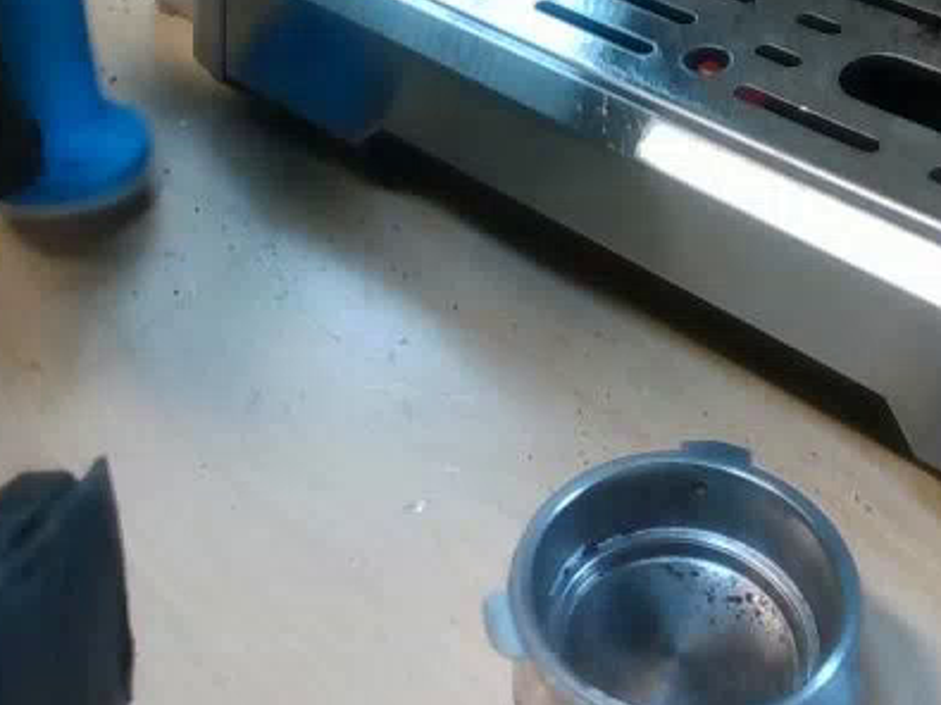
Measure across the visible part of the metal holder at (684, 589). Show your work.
Actual size ≈ 6.6 cm
Opposite edges: (487, 603), (861, 603)
Size in pixels = 861 - 487 = 374 px
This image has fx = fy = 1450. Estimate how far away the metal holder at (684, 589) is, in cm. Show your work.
Distance = focal length · actual size / size in pixels = 1450 · 6.6 / 374 = 25.6 cm
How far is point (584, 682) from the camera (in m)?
0.260
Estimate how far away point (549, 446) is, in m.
0.325
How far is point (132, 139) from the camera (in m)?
0.393
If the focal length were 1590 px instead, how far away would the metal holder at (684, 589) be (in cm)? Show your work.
Distance = focal length · actual size / size in pixels = 1590 · 6.6 / 374 = 28.1 cm
